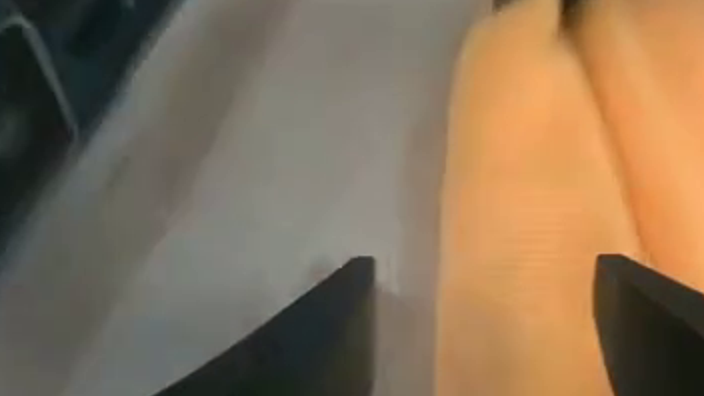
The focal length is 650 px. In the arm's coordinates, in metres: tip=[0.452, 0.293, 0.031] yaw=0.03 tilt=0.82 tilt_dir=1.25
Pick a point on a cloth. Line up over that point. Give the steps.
Cloth: at (691, 135)
Spot straight below the gripper: (406, 315)
Error right in the picture ≈ 0.078 m
Error up in the picture ≈ 0.052 m
Picture right, in the arm's axes = (cos(yaw), sin(yaw)) = (cos(0.03), sin(0.03)) = (1.000, 0.030)
Picture up, in the arm's axes = (-sin(yaw), cos(yaw)) = (-0.030, 1.000)
Move = error right · picture right + error up · picture up = 0.078 · (1.000, 0.030) + 0.052 · (-0.030, 1.000) = (0.076, 0.054) m
Goal = tip + move = (0.452, 0.293) + (0.076, 0.054) = (0.528, 0.347) m
Distance to move = √(0.076² + 0.054²) = 0.093 m
Lined up before moving (within 0.02 m)? 0.093 ≥ 0.02, so no
